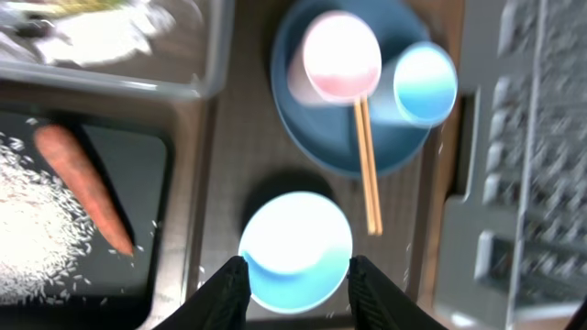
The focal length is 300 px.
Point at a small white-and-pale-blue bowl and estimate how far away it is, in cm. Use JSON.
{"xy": [296, 241], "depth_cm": 34.2}
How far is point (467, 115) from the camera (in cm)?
40.2
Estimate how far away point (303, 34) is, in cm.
30.7
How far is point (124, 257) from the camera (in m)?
0.29
